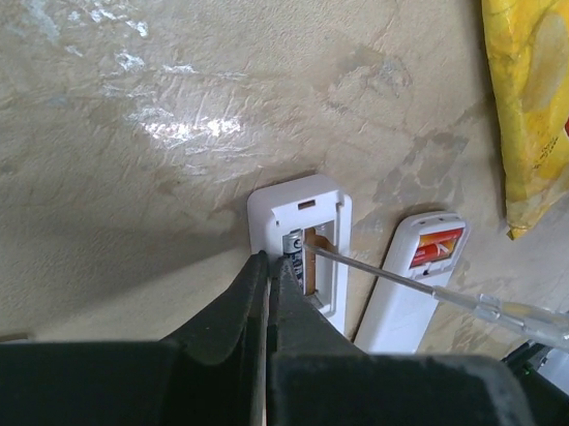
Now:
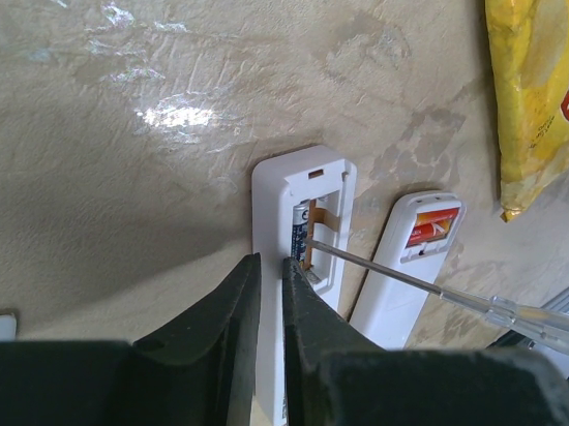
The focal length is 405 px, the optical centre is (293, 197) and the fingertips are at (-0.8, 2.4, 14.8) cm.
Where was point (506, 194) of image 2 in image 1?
[512, 213]
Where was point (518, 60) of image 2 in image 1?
[519, 86]
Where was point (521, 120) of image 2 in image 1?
[524, 142]
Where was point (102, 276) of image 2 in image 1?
[113, 301]
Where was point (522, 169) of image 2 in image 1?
[527, 188]
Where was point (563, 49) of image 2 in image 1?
[564, 72]
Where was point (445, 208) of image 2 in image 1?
[449, 229]
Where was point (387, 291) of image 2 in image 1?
[392, 310]
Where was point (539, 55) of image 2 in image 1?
[540, 79]
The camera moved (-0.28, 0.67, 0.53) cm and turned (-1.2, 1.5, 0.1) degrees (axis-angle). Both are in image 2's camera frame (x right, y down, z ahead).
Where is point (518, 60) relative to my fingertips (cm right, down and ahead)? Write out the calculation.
Match in image 1: (519, 86)
Lens distortion: small
With the camera's turn undone = (519, 86) rotated by (1.2, -1.5, -0.1) degrees = (506, 78)
Disparity in y = 78 - 60 = 18 px
Pixels from centre = 78 - 197 = -119 px
Depth = (focal length * move down - pixels from centre * move ahead) / disparity = (405 * 0.67 - (-119) * 0.53) / 18 = (271.35 - (-63.07)) / 18 = 334.42 / 18 = 18.6 cm
Right of the camera ≈ 10.5 cm
Down from the camera ≈ -6.4 cm
From the fingertips = (right, down, depth) - fingertips = (10.5, -6.4, 18.6) - (-0.8, 2.4, 14.8) = (11.3, -8.8, 3.8) cm
Between the fingers? no
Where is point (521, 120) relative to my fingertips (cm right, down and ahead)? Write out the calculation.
Match in image 1: (524, 142)
Lens distortion: small
With the camera's turn undone = (524, 142) rotated by (1.2, -1.5, -0.1) degrees = (511, 134)
Disparity in y = 134 - 120 = 14 px
Pixels from centre = 134 - 197 = -63 px
Depth = (focal length * move down - pixels from centre * move ahead) / disparity = (405 * 0.67 - (-63) * 0.53) / 14 = (271.35 - (-33.39)) / 14 = 304.74 / 14 = 21.8 cm
Right of the camera ≈ 12.5 cm
Down from the camera ≈ -4.2 cm
From the fingertips = (right, down, depth) - fingertips = (12.5, -4.2, 21.8) - (-0.8, 2.4, 14.8) = (13.3, -6.6, 7.0) cm
Between the fingers? no
